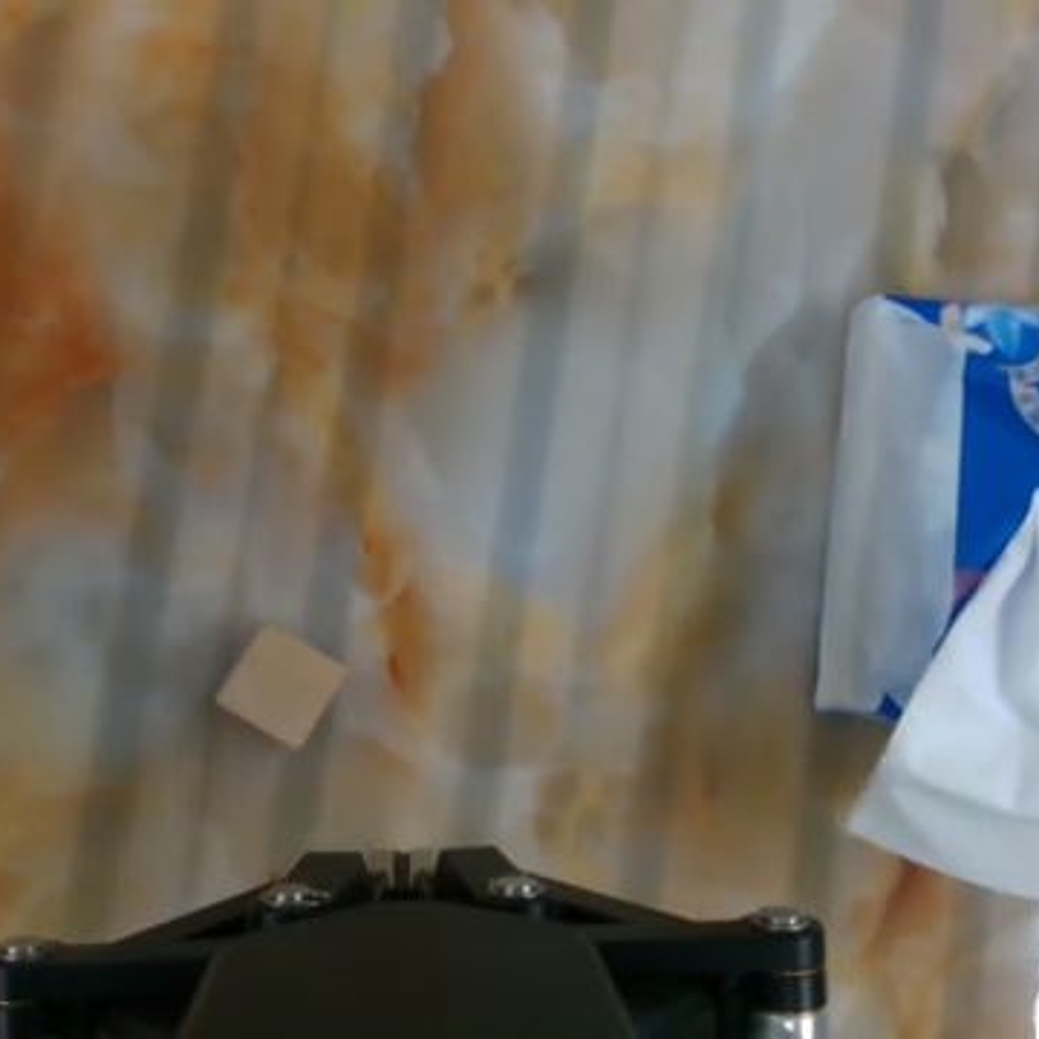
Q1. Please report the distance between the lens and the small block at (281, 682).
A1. roughly 269 millimeters

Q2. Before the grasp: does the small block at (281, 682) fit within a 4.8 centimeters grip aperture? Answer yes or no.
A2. yes

